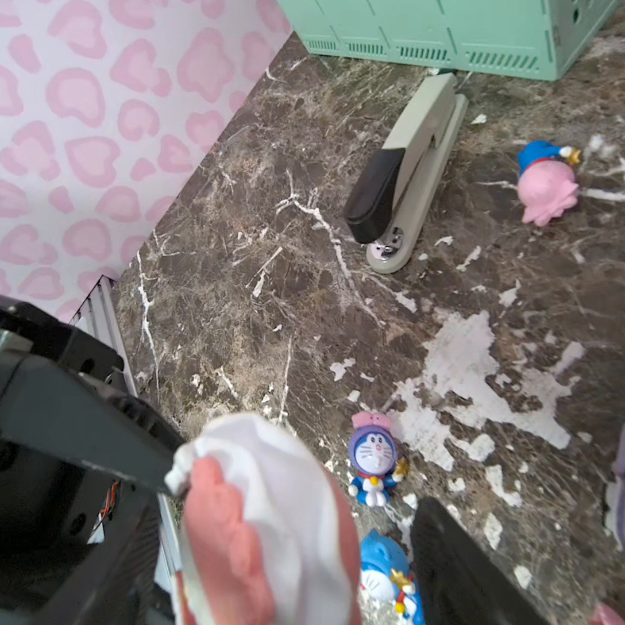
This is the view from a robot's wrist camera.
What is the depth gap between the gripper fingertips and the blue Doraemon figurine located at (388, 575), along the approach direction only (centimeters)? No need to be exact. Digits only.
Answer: 6
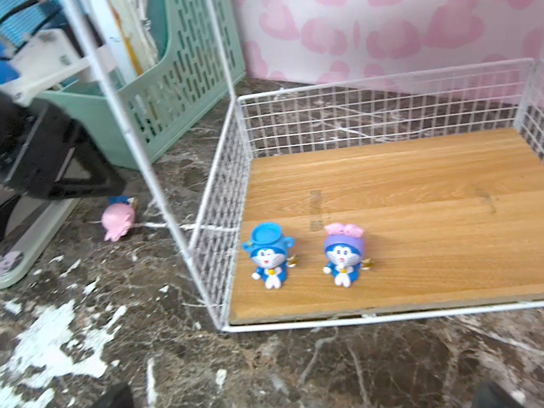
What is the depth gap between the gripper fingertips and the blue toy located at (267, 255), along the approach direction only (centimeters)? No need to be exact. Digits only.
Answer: 14
